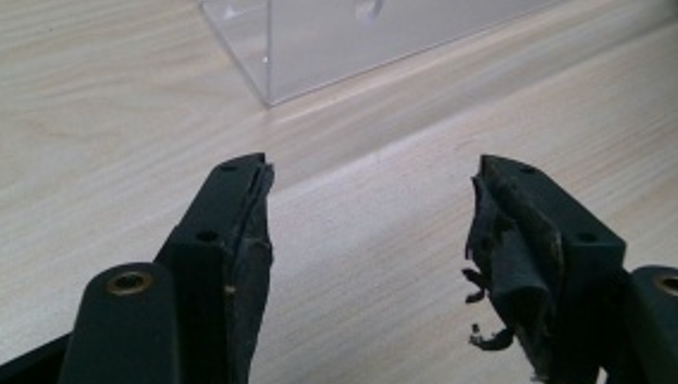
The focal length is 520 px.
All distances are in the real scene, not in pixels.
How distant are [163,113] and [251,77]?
0.114 ft

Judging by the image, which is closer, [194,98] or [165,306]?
[165,306]

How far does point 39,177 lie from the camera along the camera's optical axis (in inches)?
6.33

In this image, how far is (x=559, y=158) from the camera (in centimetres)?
18.9

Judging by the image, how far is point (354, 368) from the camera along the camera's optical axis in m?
0.14

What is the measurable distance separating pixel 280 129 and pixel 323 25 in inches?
1.55

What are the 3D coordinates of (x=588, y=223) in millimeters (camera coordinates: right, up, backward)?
(37, -5, -79)

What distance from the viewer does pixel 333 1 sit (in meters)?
0.16

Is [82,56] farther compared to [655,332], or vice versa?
[82,56]

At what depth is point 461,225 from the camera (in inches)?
6.65

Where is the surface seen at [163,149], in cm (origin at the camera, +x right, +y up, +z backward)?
(-5.9, 1.4, -17.2)

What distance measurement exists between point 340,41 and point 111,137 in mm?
84

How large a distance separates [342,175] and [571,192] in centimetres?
8.0

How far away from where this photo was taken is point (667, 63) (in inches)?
8.83

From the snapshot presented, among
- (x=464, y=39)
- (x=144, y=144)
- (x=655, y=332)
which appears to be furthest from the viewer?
(x=464, y=39)

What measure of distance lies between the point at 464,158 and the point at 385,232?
0.04m

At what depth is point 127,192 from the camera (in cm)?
16.2

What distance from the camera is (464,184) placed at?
0.583 feet

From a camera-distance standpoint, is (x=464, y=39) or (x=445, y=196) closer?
(x=445, y=196)

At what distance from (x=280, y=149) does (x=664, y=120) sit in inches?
5.99

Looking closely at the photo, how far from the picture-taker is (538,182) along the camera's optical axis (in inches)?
3.64

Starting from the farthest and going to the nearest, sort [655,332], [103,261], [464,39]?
[464,39] → [103,261] → [655,332]

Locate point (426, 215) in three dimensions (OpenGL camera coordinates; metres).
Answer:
(0.028, -0.008, -0.169)
